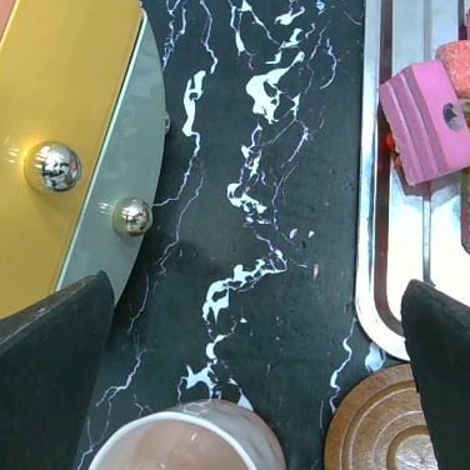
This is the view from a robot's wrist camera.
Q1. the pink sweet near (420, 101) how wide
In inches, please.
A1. About 1.6 in across.

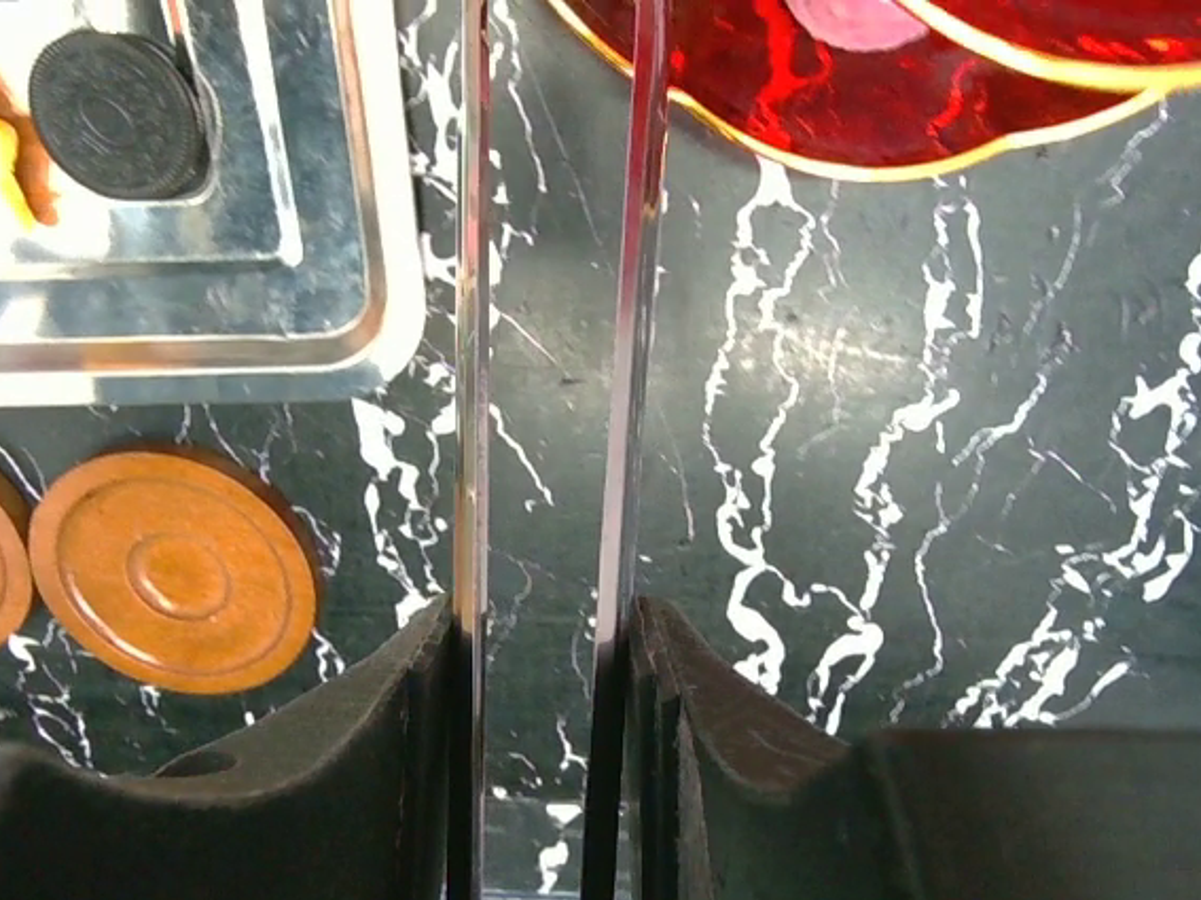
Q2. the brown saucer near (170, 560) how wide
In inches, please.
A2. About 4.3 in across.

